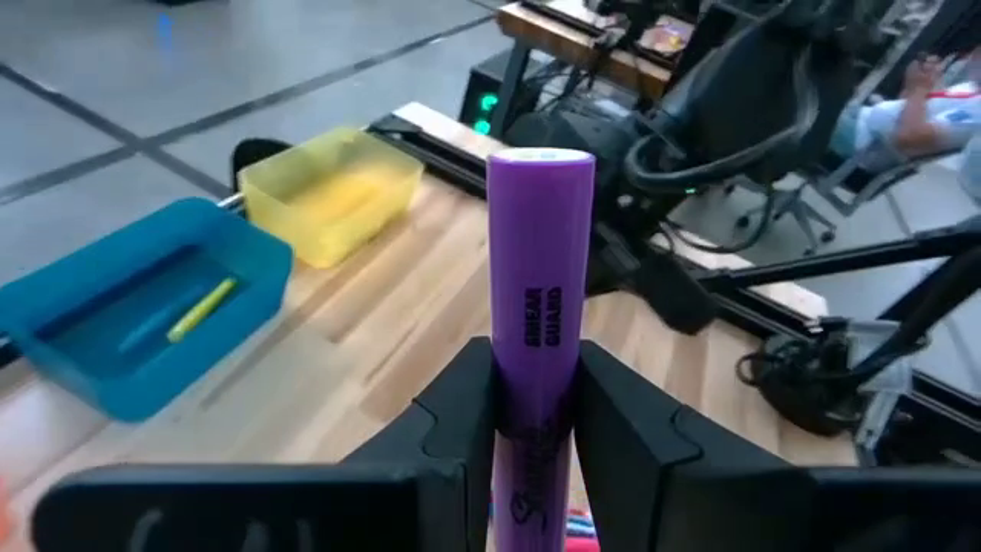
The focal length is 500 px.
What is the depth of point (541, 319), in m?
0.084
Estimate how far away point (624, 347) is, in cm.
59.6
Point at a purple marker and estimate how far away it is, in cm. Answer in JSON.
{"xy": [540, 177], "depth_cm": 7.5}
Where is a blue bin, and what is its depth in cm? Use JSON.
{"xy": [89, 313], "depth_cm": 42.8}
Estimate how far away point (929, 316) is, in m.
0.542
